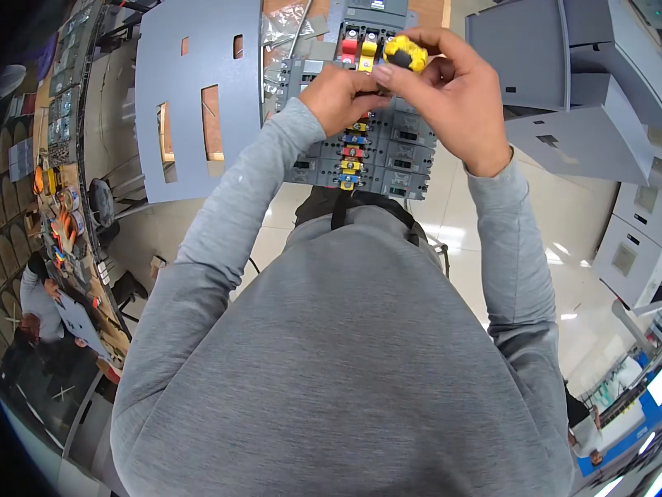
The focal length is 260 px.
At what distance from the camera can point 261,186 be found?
269 mm

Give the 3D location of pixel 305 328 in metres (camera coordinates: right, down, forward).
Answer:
(-0.021, 0.063, 0.194)

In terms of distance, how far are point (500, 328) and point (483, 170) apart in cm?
19.1

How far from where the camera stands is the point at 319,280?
0.258 metres

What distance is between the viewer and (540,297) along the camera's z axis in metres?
0.208

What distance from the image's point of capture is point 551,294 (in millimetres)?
206

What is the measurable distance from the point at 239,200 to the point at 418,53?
22.7cm

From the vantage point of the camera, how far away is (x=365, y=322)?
0.705ft

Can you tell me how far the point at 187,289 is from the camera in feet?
0.748

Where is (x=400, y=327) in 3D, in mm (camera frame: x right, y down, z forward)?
(60, 71, 213)

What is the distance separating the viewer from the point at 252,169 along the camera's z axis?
10.11 inches

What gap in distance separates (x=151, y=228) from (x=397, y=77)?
1568mm

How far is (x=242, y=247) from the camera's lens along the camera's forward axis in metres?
0.293

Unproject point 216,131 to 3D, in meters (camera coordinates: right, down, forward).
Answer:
(-0.274, -0.268, 0.511)

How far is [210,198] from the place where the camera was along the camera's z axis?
27.1 centimetres

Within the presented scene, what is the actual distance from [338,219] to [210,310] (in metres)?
0.273

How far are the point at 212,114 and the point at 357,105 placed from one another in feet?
1.357
